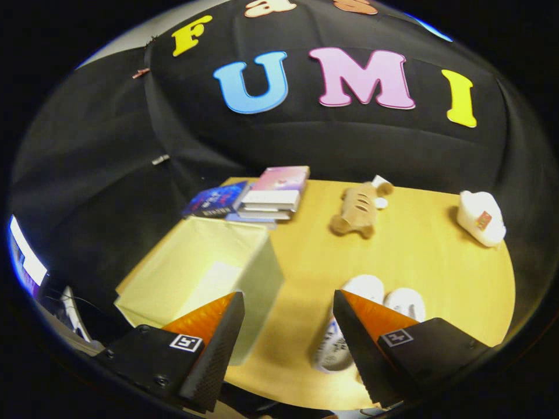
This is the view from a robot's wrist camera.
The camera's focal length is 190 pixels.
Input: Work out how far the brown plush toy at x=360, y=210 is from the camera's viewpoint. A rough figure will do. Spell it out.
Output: forty-five centimetres
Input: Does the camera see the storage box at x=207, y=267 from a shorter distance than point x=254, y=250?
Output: no
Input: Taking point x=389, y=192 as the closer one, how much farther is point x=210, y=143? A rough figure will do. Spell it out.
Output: thirty-nine centimetres
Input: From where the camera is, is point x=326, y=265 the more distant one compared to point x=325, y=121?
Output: no
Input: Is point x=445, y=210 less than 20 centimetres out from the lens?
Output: no
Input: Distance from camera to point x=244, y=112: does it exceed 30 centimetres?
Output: yes
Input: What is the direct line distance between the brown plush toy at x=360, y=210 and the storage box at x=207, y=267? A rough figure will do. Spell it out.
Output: forty-two centimetres
